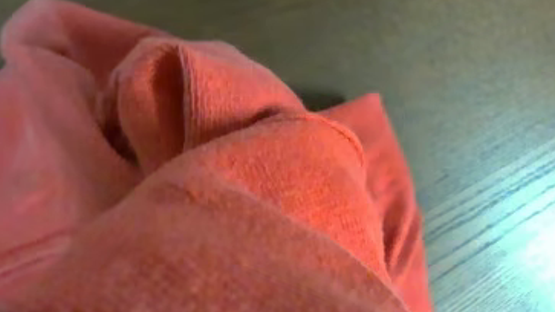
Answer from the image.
Where along the depth axis is pixel (542, 97), counting from the camera (centimeters)? Reply in plain English. From the viewpoint of this photo, pixel (542, 97) is 29.4 centimeters away.
what is distance of pixel (460, 92) to the camera
Report lengths in centimeters. Reply in plain English. Along the camera's viewing axis, pixel (460, 92) is 28.3 centimeters out.
Give me the range from the camera to pixel (471, 302). Report lengths in centimeters. Reply in plain English. Judging by eye, pixel (471, 302) is 27.6 centimeters from the camera.
Where along the depth axis is pixel (392, 117), counting from the camera (centimeters)? Reply in plain English. Seen from the camera, pixel (392, 117) lies at a depth of 27.4 centimeters.
How far do you reckon pixel (392, 117) is from pixel (434, 195) (centimeters)? Reply in plain English. A straight line from pixel (392, 117) to pixel (434, 195) would be 5.1 centimeters long.
What depth does the camera see pixel (387, 155) at (centimeters)? Reply in plain English. Relative to the camera, pixel (387, 155) sits at a depth of 24.7 centimeters.
